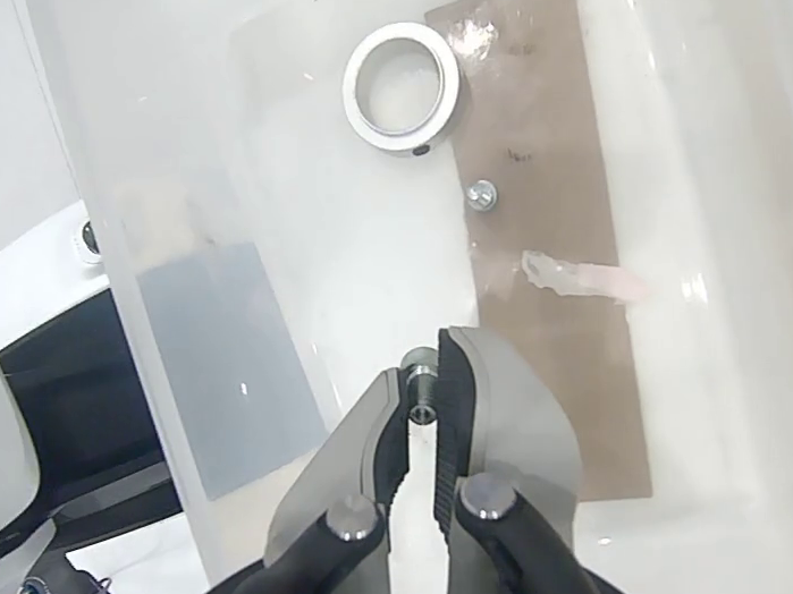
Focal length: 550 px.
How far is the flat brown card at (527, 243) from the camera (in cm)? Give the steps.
True size ~ 5.9 cm
Edges: (468, 253), (614, 230)
Size in pixels = sqrt((614 - 468)**2 + (253 - 230)**2) = 148 px
Distance from the camera = focal length * true size / size in pixels = 550 * 5.9 / 148 = 21.9 cm
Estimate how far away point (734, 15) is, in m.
0.198
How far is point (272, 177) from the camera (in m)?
0.252
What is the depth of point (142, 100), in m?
0.192
